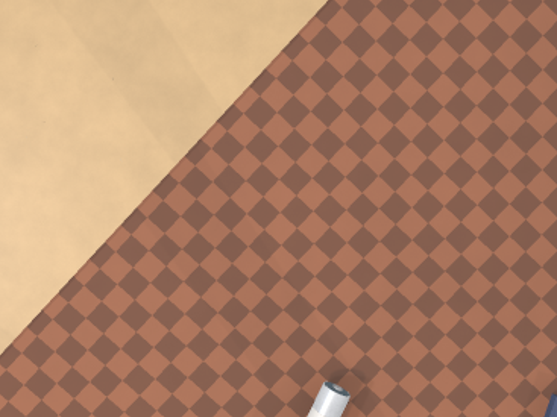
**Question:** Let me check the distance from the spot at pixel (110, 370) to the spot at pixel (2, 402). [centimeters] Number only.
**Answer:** 7.0

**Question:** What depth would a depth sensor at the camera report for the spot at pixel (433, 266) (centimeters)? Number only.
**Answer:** 45.7

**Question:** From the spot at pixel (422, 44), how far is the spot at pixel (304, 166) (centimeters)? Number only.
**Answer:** 10.2

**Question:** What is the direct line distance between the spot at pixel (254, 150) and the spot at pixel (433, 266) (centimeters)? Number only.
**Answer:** 13.3

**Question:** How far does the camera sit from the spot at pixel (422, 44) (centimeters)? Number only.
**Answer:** 44.2

